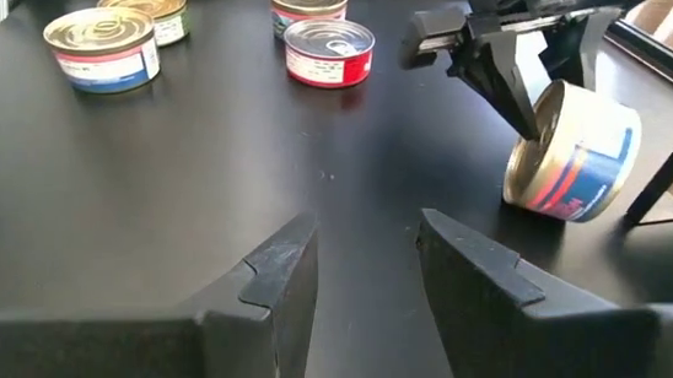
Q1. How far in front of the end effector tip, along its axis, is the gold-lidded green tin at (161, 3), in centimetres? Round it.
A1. 36 cm

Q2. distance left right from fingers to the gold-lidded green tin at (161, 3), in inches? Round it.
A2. 8 in left

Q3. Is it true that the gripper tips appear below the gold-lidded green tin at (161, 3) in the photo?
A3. yes

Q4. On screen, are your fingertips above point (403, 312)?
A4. yes

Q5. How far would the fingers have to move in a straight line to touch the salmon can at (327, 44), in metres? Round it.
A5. 0.29 m

